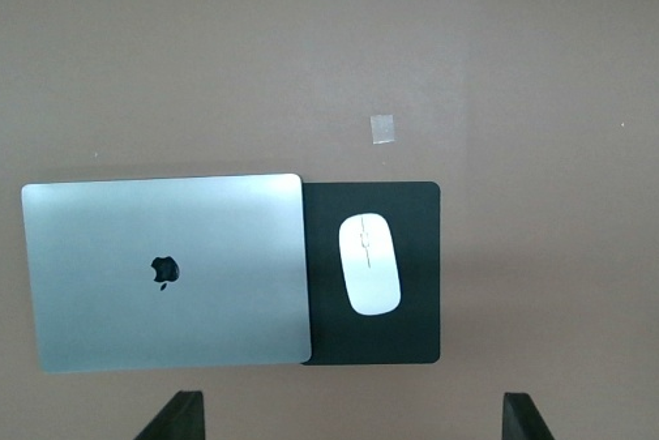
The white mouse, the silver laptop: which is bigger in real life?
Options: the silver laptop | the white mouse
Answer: the silver laptop
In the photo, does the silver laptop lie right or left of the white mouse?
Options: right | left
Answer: left
